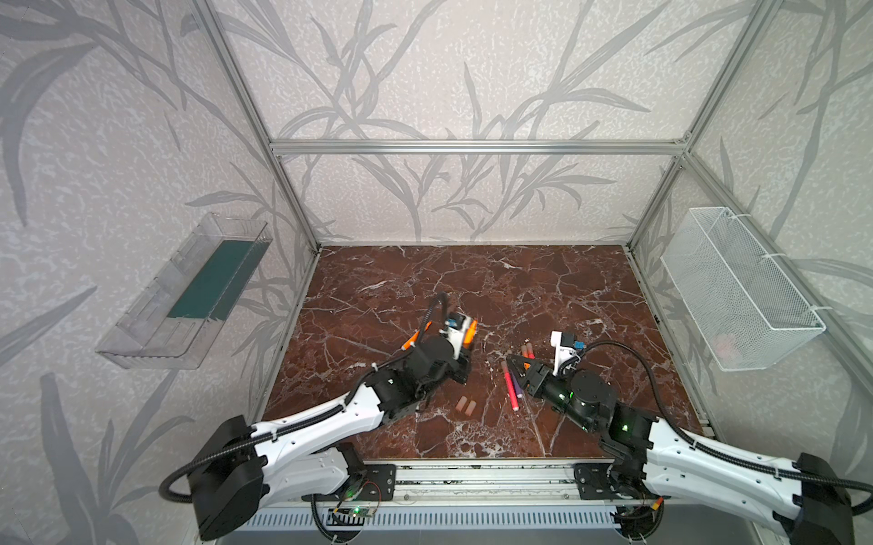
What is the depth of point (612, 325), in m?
1.023
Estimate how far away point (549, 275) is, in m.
1.156
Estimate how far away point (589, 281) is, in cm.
114.2
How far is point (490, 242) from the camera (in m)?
1.264
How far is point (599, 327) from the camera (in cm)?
102.1
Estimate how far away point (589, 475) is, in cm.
75.7
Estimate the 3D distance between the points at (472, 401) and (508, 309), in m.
0.316
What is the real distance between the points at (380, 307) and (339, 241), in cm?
37.7
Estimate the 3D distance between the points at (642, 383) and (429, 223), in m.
0.828
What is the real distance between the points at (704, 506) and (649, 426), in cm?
17.0
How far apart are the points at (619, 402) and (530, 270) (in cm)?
60.5
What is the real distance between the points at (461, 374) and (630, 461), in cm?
37.1
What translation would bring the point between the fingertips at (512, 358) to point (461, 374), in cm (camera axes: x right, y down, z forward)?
-11.4, 1.9, -5.6
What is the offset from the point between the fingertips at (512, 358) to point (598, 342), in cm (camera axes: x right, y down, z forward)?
17.2, -4.4, -4.7
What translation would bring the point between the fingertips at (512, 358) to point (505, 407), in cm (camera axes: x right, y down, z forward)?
0.2, 15.8, 11.7
